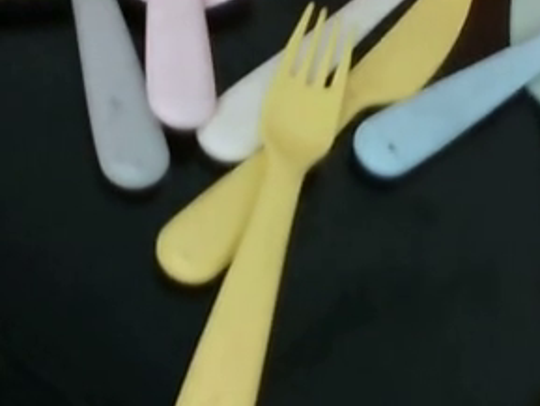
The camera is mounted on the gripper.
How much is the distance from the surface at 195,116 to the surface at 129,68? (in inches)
1.1
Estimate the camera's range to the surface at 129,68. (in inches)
14.4
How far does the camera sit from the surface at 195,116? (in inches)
14.2
